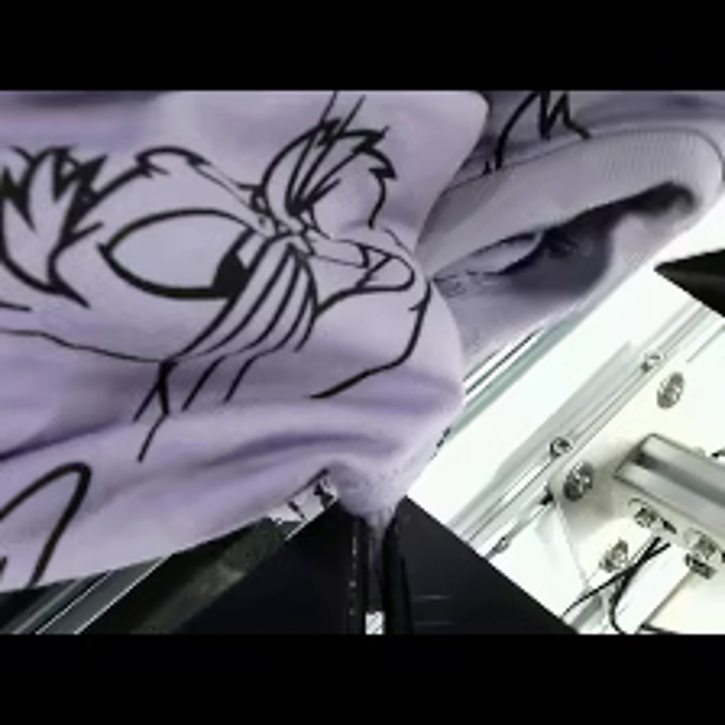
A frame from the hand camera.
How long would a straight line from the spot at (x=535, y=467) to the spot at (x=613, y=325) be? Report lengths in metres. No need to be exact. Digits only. 0.08
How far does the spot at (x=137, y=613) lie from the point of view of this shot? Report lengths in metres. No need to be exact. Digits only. 0.28
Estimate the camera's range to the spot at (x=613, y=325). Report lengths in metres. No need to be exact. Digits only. 0.37
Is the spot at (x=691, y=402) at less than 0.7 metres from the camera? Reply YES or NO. YES
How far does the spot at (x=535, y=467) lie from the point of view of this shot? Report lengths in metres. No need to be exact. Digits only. 0.37
